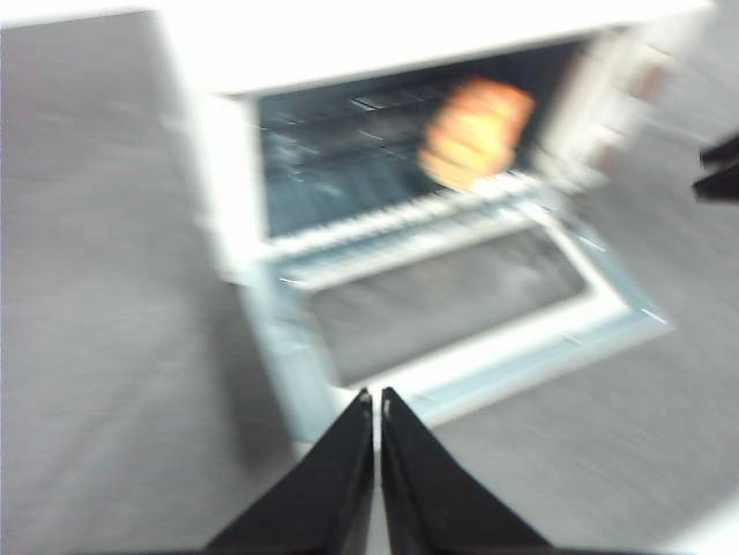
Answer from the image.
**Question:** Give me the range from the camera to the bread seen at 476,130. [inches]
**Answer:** 16

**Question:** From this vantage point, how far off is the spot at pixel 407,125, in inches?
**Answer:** 21

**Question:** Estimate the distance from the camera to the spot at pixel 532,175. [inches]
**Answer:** 18

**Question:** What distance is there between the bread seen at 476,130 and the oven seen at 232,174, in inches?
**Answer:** 8

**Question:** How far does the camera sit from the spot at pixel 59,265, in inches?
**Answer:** 17

